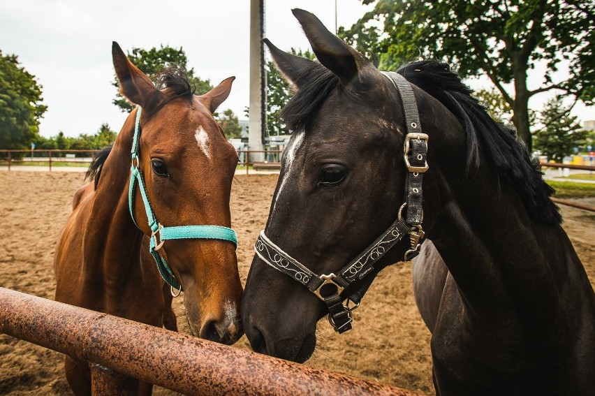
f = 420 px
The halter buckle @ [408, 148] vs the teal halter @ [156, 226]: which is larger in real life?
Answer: The teal halter.
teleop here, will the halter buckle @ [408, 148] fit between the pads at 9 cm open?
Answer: Yes.
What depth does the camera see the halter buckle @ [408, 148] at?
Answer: 79.7 cm.
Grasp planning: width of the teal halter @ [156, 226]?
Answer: 20.9 cm.
